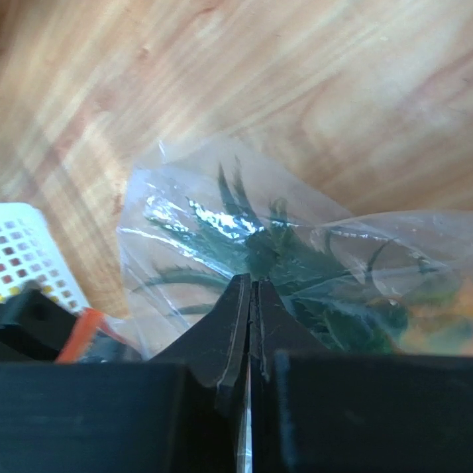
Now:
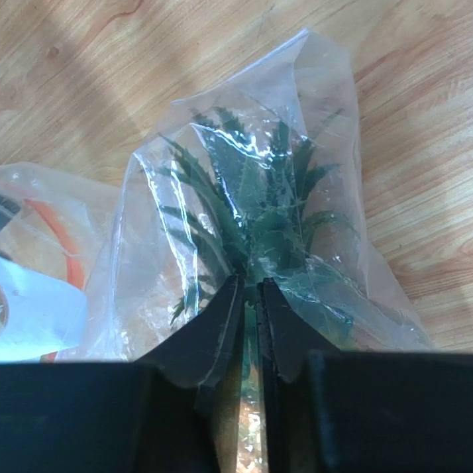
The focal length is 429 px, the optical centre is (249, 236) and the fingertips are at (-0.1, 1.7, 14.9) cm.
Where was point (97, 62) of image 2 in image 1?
[181, 61]
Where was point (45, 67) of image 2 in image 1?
[136, 68]
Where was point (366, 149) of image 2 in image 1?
[468, 150]
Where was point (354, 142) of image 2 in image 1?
[453, 142]
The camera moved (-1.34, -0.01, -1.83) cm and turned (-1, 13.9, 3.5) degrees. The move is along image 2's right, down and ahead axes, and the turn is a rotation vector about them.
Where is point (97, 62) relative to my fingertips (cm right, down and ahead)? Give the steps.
Match in image 1: (181, 61)
Lens distortion: small
Corrected for the turn = (181, 61) rotated by (1, -13.9, -3.5) degrees = (55, 47)
Disparity in x = 55 - 97 = -42 px
Pixels from centre = 55 - 249 = -194 px
Depth = (focal length * move right - pixels from centre * move ahead) / disparity = (429 * (-1.34) - (-194) * (-1.83)) / (-42) = (-574.86 - 355.02) / (-42) = -929.88 / (-42) = 22.1 cm
Right of the camera = (x - centre x) * depth / focal length = (97 - 249) * 22.1 / 429 = -7.8 cm
Down from the camera = (y - centre y) * depth / focal length = (62 - 236) * 22.1 / 429 = -9.0 cm
From the fingertips = (right, down, depth) - fingertips = (-7.8, -9.0, 22.1) - (-0.1, 1.7, 14.9) = (-7.7, -10.7, 7.2) cm
Would the fingertips close on that exact spot? no
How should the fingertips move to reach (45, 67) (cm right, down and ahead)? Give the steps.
Match in image 1: (136, 68)
Lens distortion: small
Corrected for the turn = (136, 68) rotated by (1, -13.9, -3.5) degrees = (1, 52)
Disparity in x = 1 - 45 = -44 px
Pixels from centre = 1 - 249 = -248 px
Depth = (focal length * move right - pixels from centre * move ahead) / disparity = (429 * (-1.34) - (-248) * (-1.83)) / (-44) = (-574.86 - 453.84) / (-44) = -1028.7 / (-44) = 23.4 cm
Right of the camera ~ -11.3 cm
Down from the camera ~ -9.3 cm
From the fingertips = (right, down, depth) - fingertips = (-11.3, -9.3, 23.4) - (-0.1, 1.7, 14.9) = (-11.2, -11.0, 8.5) cm
Would the fingertips close on that exact spot? no
